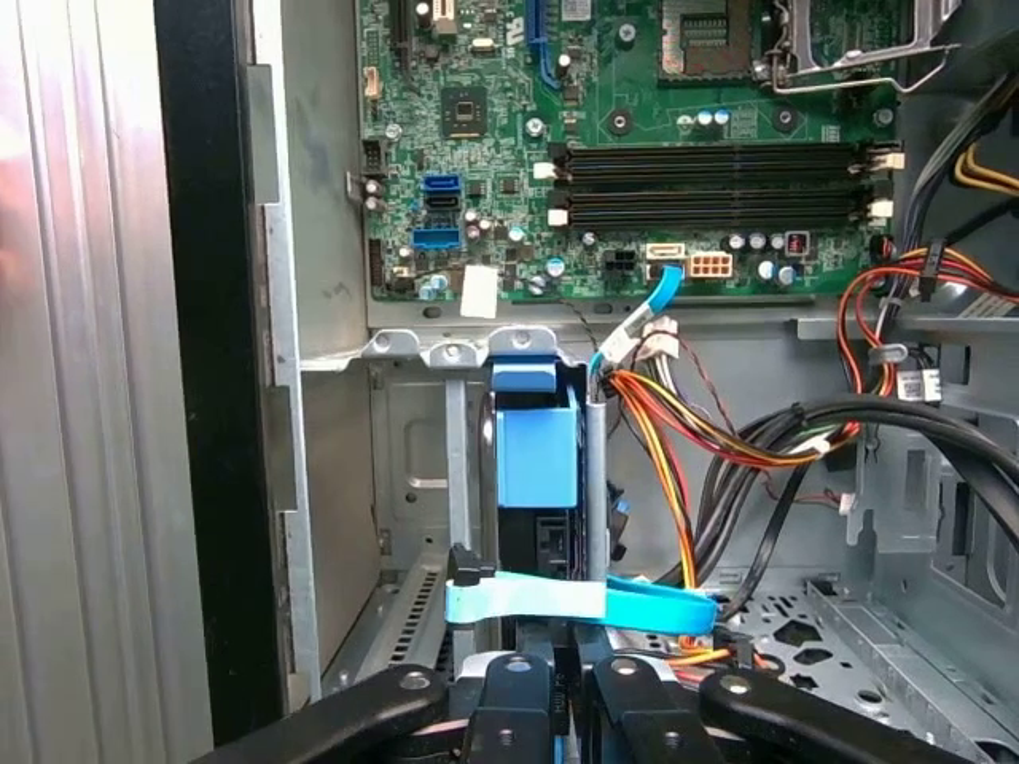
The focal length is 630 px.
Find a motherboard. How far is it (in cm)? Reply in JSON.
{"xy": [575, 147], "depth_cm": 29.4}
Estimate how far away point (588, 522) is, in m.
0.179
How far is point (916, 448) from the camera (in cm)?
26.0
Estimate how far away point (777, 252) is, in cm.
29.4
